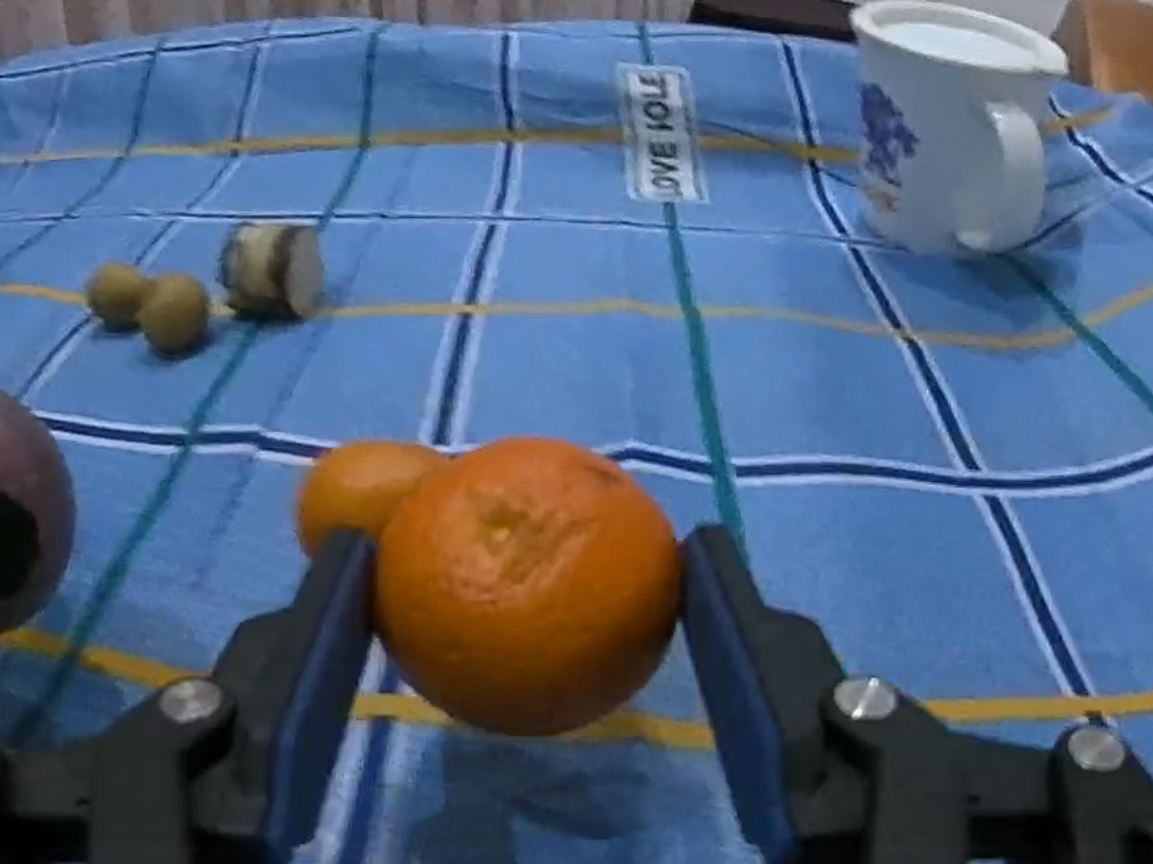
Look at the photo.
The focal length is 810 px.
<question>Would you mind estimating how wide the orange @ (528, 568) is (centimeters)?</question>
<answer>4.3cm</answer>
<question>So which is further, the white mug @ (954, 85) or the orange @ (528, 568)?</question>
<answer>the white mug</answer>
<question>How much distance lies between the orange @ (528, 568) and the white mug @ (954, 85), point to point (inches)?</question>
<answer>10.7in</answer>
